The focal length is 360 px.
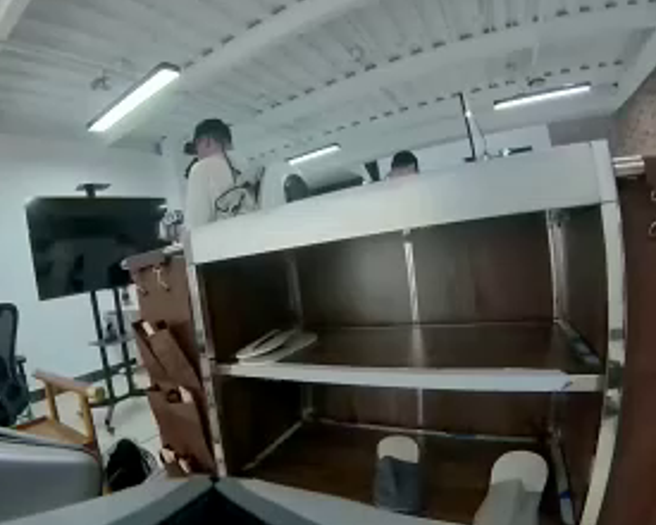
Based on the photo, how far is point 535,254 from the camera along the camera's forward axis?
860mm

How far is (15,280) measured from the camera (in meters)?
2.419

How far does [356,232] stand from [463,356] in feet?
0.979

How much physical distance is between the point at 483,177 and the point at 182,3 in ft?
8.692

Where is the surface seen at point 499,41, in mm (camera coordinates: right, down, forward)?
(1851, -2232, 3478)

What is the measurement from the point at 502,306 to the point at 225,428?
729mm

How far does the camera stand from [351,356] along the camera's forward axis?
723 mm

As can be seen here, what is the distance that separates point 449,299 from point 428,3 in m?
3.001

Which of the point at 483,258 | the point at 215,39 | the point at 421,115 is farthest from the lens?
the point at 421,115

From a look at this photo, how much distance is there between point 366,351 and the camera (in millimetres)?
752

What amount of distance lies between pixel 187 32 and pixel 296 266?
97.74 inches

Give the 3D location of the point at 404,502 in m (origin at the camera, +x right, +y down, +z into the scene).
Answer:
(0.169, 0.449, 0.621)

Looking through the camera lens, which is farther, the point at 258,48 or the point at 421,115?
the point at 421,115

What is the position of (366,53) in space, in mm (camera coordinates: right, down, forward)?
(468, -2106, 3538)

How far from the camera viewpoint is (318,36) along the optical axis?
10.044 feet

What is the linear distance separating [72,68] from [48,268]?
1781 millimetres

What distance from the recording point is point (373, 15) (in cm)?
289.7

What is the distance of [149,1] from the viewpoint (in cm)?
198.4

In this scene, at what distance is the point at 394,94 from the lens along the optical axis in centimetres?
472.9

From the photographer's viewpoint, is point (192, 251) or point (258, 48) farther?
point (258, 48)

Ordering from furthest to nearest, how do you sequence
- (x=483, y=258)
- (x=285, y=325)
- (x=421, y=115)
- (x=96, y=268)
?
(x=421, y=115), (x=96, y=268), (x=285, y=325), (x=483, y=258)

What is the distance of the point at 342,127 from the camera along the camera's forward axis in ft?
18.641

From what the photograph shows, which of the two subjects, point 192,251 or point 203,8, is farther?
point 203,8
